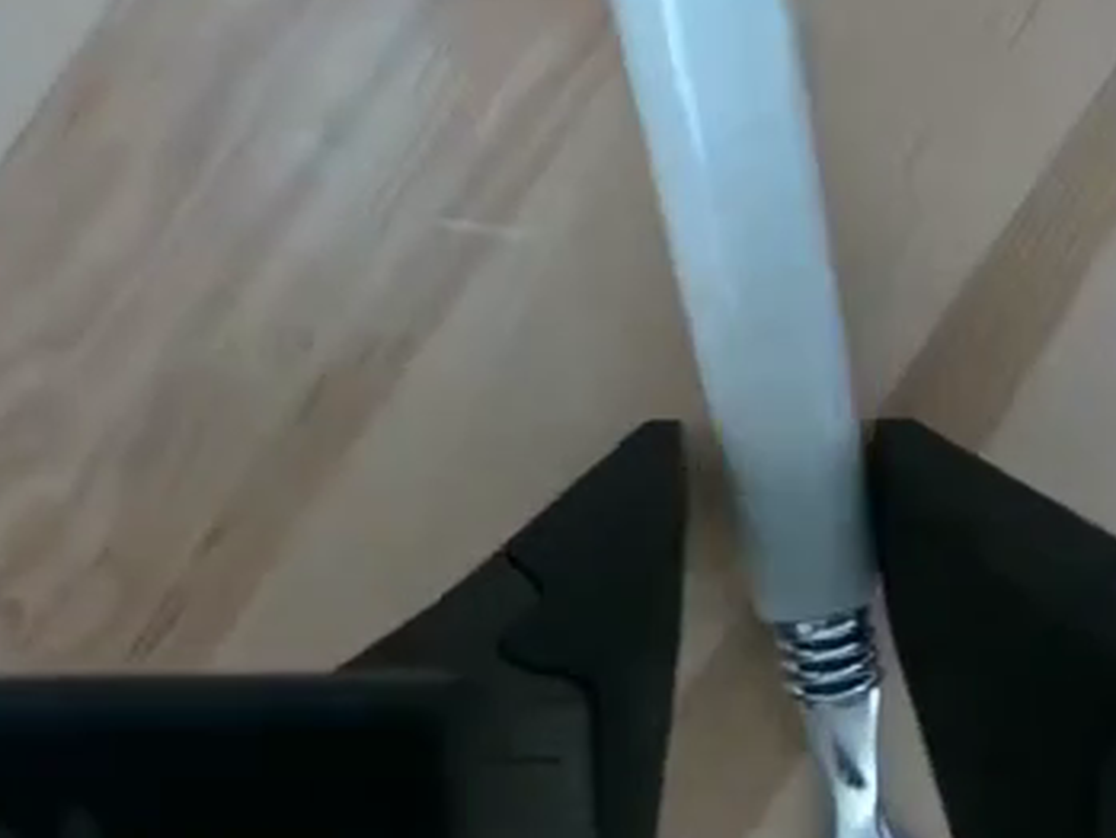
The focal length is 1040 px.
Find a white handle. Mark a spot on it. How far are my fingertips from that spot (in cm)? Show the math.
Where the fingertips would meet: pixel (777, 470), depth ≈ 11.0 cm
White handle: pixel (730, 311), depth ≈ 9.6 cm
Forward = object depth − fingertip depth = 9.6 − 11.0 = -1.4 cm
Right of the fingertips ≈ -0.6 cm
Down from the fingertips ≈ -1.7 cm
Straight-line distance = √(forward² + right² + down²) = √((-1.4)² + (-0.6)² + (-1.7)²) = 2.3 cm
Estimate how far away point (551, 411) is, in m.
0.104
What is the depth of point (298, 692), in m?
0.035
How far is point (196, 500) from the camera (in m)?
0.103
